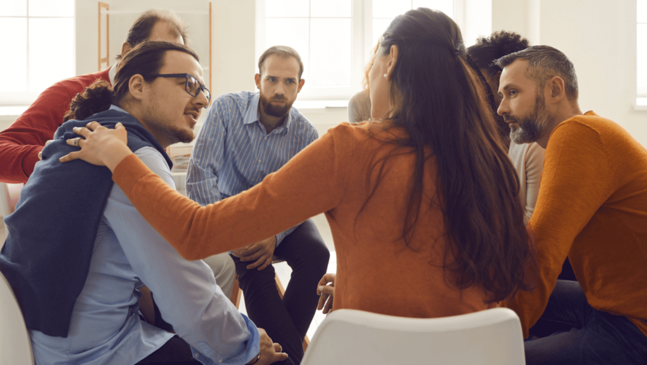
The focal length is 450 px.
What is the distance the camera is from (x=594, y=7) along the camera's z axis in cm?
407

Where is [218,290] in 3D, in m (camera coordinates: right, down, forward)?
(-0.24, 0.25, 1.03)

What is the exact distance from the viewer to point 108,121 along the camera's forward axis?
1.04 metres

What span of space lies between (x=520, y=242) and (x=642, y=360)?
1.53 ft

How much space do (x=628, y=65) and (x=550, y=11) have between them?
2.97 ft

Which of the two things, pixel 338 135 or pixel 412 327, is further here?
pixel 338 135

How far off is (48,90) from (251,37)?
2.58 metres

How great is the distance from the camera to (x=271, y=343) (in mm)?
1131

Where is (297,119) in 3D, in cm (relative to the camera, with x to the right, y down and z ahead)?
(-14, -33, 238)

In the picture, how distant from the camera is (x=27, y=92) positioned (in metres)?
4.47

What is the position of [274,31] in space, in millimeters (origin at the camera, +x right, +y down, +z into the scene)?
(-509, -1570, 4680)

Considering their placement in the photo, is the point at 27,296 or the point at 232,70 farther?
the point at 232,70

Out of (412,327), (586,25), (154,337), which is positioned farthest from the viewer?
(586,25)

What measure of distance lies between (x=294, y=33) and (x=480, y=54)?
10.2ft

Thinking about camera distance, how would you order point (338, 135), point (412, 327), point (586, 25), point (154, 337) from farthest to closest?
point (586, 25)
point (154, 337)
point (338, 135)
point (412, 327)

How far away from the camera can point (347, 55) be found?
484cm

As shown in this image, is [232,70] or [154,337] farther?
[232,70]

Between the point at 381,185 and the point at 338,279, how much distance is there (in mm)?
227

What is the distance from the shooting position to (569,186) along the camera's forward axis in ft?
3.30

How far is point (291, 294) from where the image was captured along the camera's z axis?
1876 mm

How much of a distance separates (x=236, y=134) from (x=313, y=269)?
80 cm

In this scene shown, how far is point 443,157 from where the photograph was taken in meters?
0.81

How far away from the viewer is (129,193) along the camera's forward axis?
2.81 feet
